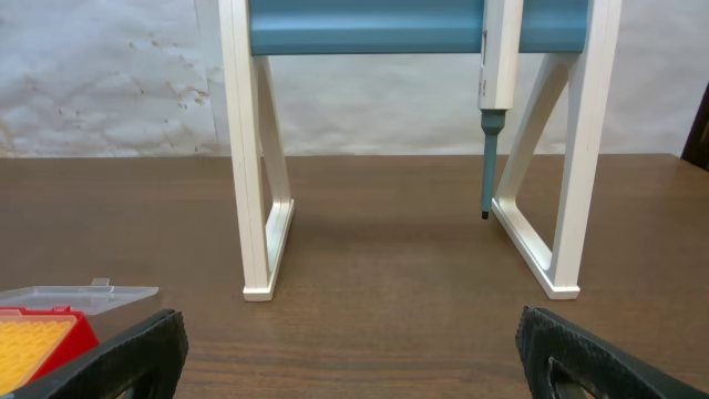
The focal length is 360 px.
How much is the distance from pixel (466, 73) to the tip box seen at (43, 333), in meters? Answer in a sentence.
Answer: The vector from pixel (466, 73) to the tip box seen at (43, 333) has a length of 0.586 m.
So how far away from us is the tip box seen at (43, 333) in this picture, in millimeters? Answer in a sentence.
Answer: The estimated depth of the tip box seen at (43, 333) from the camera is 237 mm.
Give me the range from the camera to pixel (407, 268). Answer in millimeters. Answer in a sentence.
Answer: Pixel (407, 268) is at a depth of 380 mm.
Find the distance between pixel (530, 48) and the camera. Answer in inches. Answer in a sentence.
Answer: The depth of pixel (530, 48) is 11.1 in.
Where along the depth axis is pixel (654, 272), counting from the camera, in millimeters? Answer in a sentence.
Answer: From the viewpoint of this photo, pixel (654, 272) is 368 mm away.
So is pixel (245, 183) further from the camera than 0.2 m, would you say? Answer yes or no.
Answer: yes
